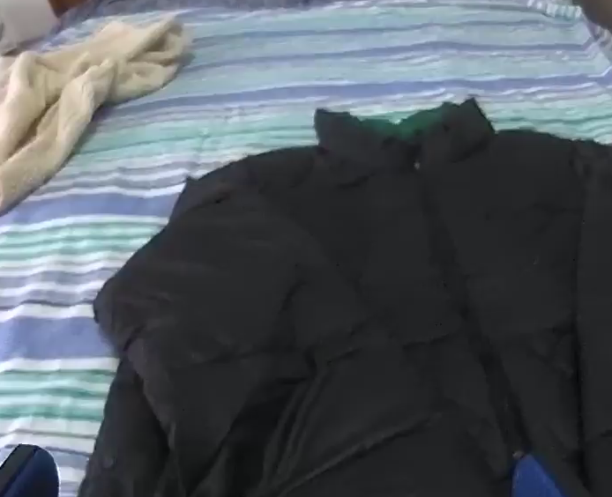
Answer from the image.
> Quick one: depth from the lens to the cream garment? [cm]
74.4 centimeters.
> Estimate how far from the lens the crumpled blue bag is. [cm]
I can't tell, because I don't see any crumpled blue bag.
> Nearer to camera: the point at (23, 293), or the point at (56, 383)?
The point at (56, 383).
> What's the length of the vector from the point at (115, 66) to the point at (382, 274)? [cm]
66.2 centimeters.
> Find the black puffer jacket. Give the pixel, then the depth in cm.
(429, 383), 30.2 centimeters
